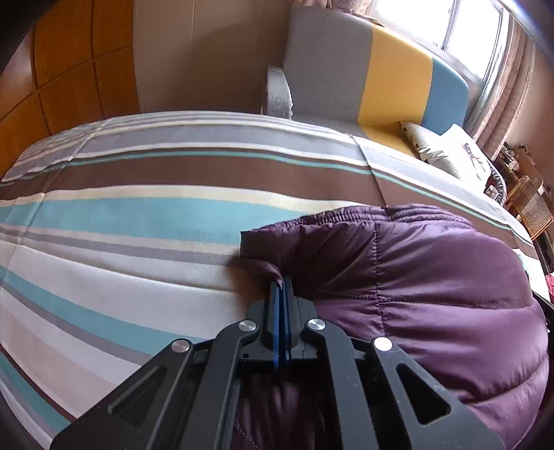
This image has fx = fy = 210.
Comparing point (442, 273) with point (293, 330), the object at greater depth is point (442, 273).
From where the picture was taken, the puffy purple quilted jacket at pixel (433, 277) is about 105 mm away.
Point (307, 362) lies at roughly 67 mm from the camera.
